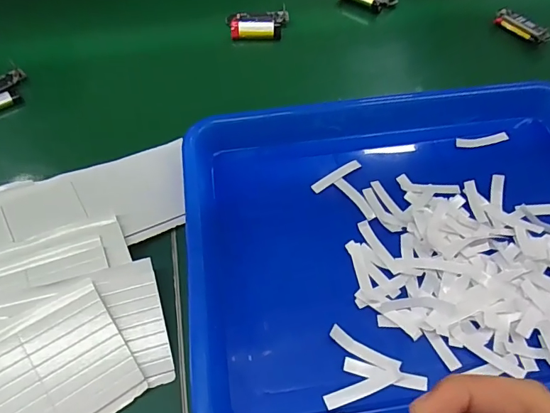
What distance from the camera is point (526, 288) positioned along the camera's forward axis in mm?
282

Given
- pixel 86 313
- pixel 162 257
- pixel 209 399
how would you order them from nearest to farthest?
1. pixel 209 399
2. pixel 86 313
3. pixel 162 257

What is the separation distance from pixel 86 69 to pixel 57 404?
0.926m

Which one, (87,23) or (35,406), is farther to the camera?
(87,23)

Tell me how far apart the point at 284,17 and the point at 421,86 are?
0.541 metres

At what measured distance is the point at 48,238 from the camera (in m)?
0.295

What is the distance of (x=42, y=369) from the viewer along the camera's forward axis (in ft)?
0.821

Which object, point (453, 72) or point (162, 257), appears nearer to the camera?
point (162, 257)

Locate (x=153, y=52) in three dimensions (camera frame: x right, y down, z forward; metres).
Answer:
(-0.289, -0.365, 1.042)

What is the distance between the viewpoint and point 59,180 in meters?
0.327

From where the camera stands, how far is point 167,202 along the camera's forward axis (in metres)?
0.332

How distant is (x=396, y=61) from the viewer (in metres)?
0.949

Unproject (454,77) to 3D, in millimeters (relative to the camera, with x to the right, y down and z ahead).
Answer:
(363, -260, 894)

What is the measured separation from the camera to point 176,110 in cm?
111.5

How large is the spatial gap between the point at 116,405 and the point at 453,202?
0.262m

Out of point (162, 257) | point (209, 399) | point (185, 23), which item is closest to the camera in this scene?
point (209, 399)

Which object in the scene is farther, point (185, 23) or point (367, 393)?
point (185, 23)

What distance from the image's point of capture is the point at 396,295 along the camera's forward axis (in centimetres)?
29.4

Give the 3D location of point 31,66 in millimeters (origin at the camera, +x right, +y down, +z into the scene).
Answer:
(-529, -303, 946)

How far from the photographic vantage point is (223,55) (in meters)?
1.081

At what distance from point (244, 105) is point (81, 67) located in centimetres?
39.5

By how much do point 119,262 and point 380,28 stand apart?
0.812 meters
